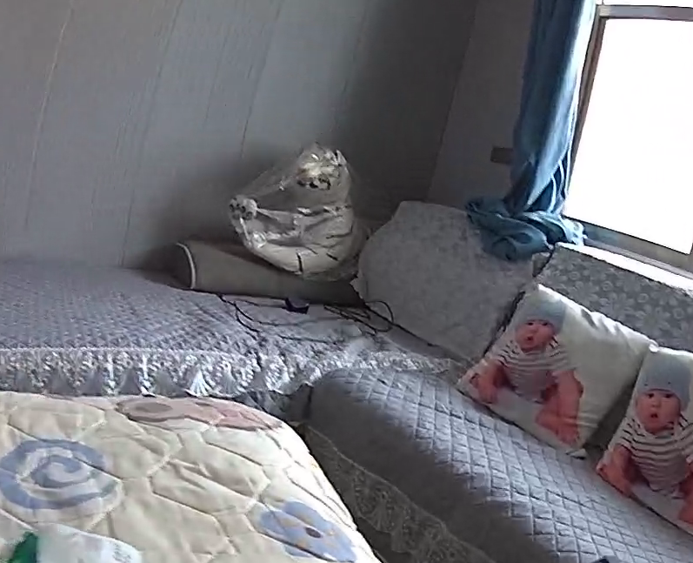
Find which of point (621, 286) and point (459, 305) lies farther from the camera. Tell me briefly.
The more distant is point (459, 305).

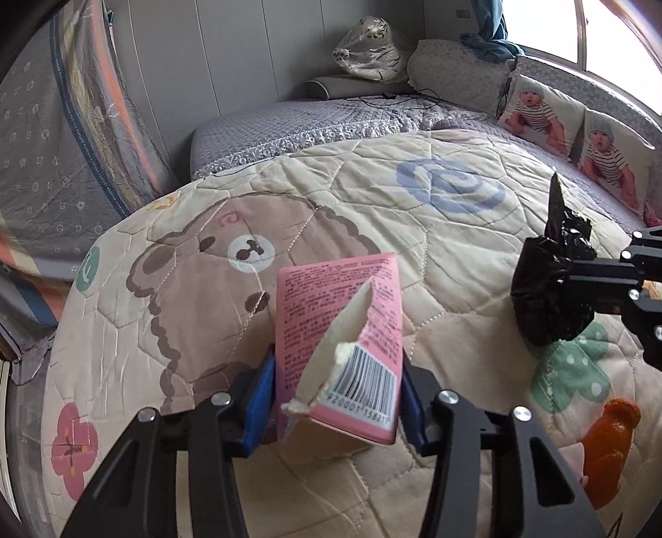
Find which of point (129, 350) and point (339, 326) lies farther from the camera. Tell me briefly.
The more distant is point (129, 350).

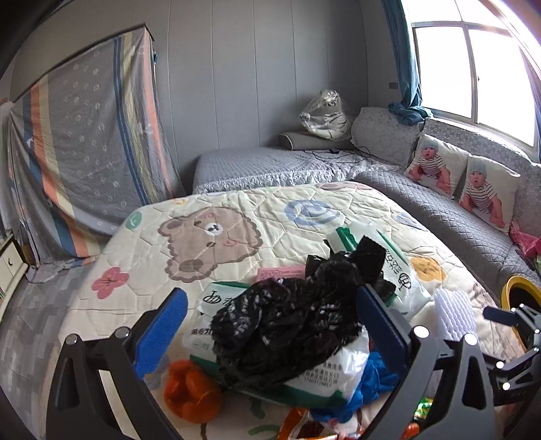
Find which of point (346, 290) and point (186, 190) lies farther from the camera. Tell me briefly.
The more distant is point (186, 190).

